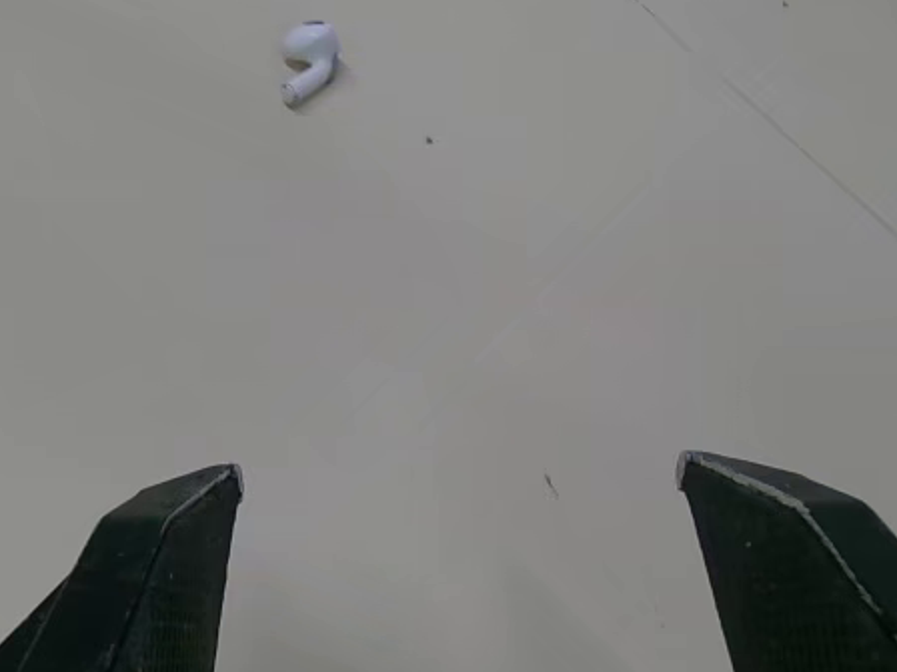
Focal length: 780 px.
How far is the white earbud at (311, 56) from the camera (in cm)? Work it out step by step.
Physical size ~ 2.1 cm
Endpoints: (311, 23), (311, 95)
Size in the image = 95 - 23 = 72 px
Depth = focal length * physical size / size in the image = 780 * 2.1 / 72 = 22.8 cm
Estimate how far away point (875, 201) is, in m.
0.28
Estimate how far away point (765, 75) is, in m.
0.30
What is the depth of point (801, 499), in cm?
7.7
